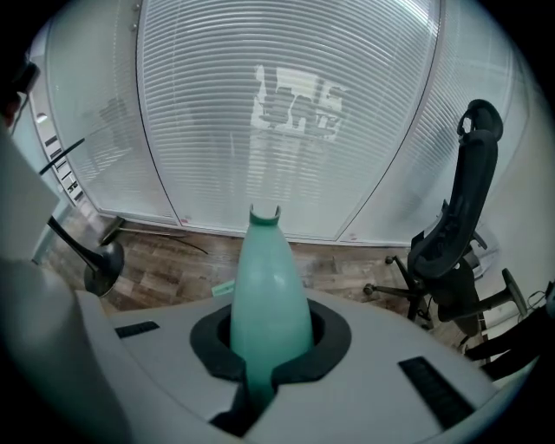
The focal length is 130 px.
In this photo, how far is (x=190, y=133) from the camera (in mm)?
388

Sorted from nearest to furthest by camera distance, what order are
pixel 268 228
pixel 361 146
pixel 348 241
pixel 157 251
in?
1. pixel 268 228
2. pixel 361 146
3. pixel 157 251
4. pixel 348 241

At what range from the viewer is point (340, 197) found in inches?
23.96

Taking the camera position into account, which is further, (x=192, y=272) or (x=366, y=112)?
(x=192, y=272)

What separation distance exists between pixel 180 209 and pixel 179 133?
1.431ft

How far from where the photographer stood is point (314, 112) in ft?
1.167

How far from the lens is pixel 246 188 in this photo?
581 mm

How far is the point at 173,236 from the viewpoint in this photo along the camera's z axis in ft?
2.434

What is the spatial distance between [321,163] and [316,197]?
17.0 cm

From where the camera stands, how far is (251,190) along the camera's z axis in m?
0.589

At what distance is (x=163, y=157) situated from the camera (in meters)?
0.441

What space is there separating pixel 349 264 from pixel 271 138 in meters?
0.861

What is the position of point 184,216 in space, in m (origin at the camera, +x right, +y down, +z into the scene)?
(-0.574, -0.027, 0.715)

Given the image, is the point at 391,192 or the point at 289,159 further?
the point at 391,192

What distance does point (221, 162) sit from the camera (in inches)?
19.18

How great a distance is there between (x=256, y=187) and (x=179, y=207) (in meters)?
0.489

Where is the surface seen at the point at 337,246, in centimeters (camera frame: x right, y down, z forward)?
(43.6, 18.7, 88.0)

